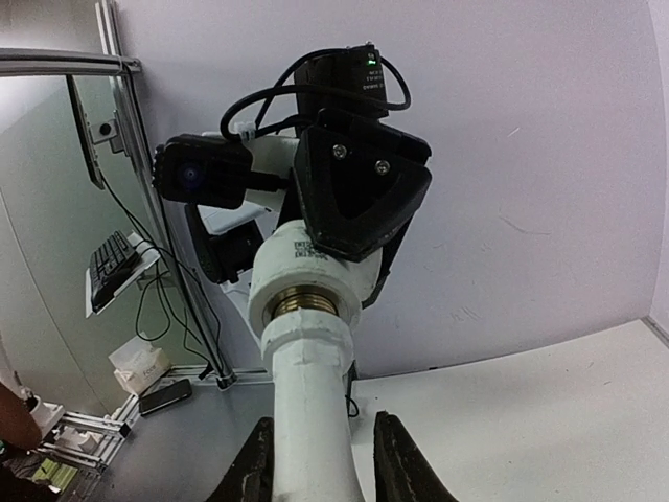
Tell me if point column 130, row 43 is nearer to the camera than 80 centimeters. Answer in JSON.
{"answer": true}
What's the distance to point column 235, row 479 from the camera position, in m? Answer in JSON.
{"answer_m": 0.063}
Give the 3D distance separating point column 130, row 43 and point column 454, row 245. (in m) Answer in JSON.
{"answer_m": 0.736}
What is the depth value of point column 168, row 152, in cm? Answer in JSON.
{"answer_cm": 16.2}
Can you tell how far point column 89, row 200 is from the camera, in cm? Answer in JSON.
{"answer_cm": 108.6}
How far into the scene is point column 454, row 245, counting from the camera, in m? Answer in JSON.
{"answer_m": 0.635}
